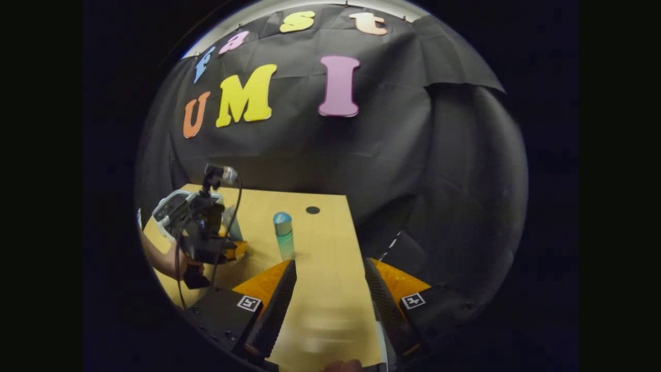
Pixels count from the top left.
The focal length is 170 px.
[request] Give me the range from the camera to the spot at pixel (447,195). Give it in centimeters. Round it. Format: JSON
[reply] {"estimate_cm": 57}
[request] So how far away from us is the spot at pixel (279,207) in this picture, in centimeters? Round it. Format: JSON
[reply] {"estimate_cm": 59}
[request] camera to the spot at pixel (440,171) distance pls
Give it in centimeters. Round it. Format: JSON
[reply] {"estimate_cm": 61}
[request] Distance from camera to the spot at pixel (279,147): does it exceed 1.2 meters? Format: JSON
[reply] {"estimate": false}
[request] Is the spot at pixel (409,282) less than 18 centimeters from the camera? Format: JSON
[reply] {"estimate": true}
